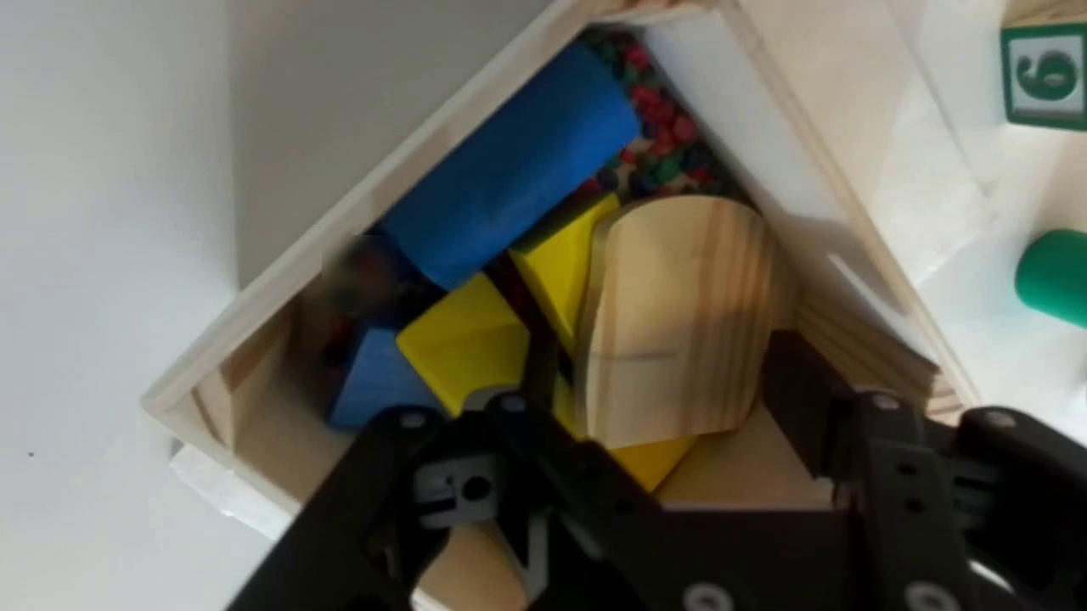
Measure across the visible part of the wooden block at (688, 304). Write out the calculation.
Actual span ≈ 7.0 cm
Endpoints: (667, 441), (706, 195)
Span in the image = √((706 - 667)² + (441 - 195)²) = 249 px
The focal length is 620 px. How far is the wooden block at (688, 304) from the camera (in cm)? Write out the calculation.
Depth = focal length × actual span / span in the image = 620 × 7.0 / 249 = 17.4 cm
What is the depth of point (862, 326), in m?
0.163
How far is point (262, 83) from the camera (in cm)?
15.7
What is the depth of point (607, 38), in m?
0.154
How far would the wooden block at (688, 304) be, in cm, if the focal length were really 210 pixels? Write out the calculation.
Depth = focal length × actual span / span in the image = 210 × 7.0 / 249 = 5.9 cm
